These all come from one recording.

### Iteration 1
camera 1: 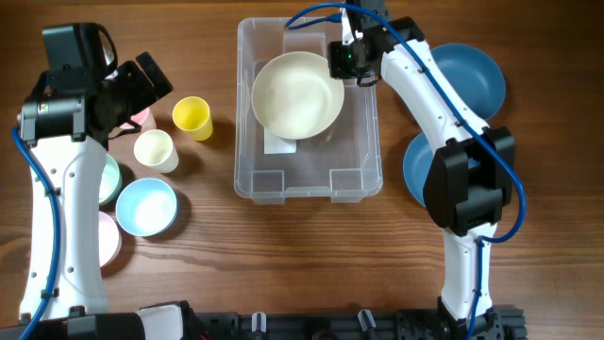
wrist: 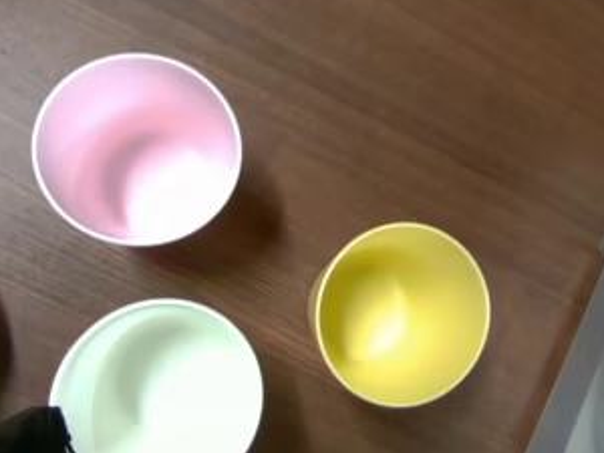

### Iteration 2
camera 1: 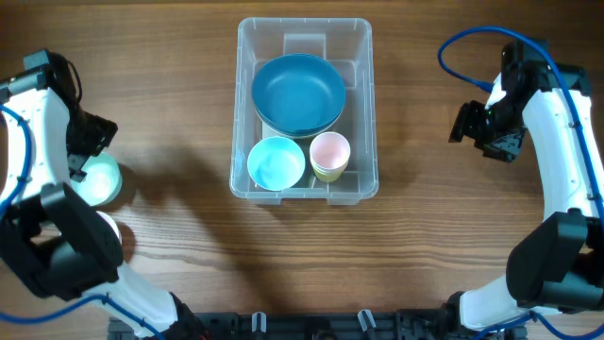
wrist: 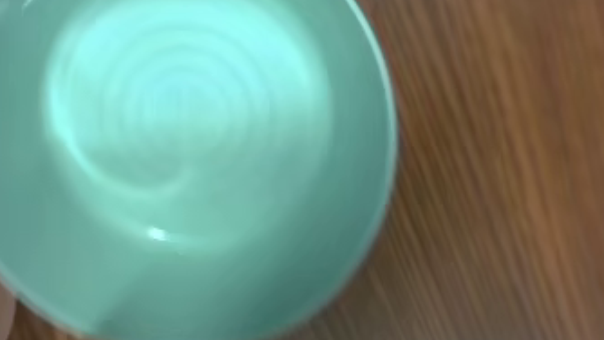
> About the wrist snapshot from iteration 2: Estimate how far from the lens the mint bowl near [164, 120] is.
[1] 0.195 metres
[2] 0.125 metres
1
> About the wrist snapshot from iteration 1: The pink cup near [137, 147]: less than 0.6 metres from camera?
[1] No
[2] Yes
2
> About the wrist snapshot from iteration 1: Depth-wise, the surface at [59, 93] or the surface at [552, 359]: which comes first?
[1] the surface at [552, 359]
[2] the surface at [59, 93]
2
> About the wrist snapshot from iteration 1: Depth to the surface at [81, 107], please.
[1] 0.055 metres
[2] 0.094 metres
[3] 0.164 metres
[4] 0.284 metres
4
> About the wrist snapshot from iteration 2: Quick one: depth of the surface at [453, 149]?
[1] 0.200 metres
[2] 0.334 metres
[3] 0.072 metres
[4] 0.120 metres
1
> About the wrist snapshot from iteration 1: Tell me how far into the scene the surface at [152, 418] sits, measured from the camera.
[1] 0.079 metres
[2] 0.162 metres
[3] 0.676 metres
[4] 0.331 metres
4
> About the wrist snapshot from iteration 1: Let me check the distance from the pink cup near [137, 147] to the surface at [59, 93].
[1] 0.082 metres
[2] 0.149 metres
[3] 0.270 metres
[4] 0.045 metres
1
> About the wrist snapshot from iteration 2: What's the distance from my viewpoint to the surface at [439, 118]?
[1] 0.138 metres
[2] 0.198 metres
2
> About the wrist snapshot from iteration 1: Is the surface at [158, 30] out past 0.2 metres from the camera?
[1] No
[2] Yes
2
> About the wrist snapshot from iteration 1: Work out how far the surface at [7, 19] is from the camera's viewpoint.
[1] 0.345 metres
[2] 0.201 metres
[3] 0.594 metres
1
